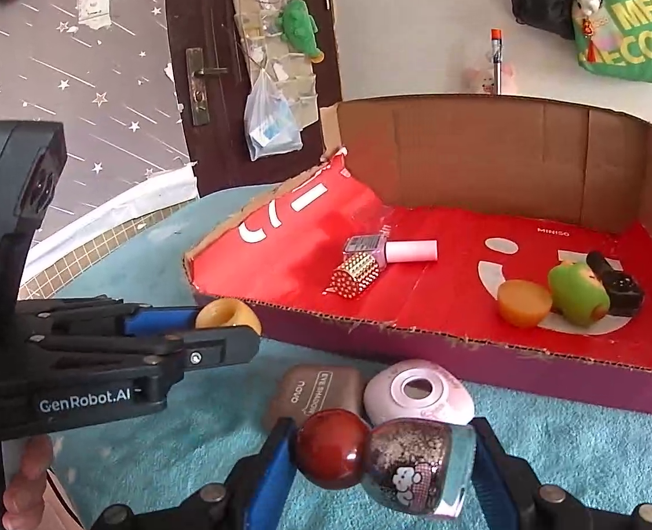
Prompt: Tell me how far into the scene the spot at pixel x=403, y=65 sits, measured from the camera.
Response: 1265 mm

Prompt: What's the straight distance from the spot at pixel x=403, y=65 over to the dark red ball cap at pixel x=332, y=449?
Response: 1490 mm

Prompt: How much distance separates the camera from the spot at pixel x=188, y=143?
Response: 975 mm

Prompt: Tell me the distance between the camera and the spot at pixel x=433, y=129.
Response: 360 mm

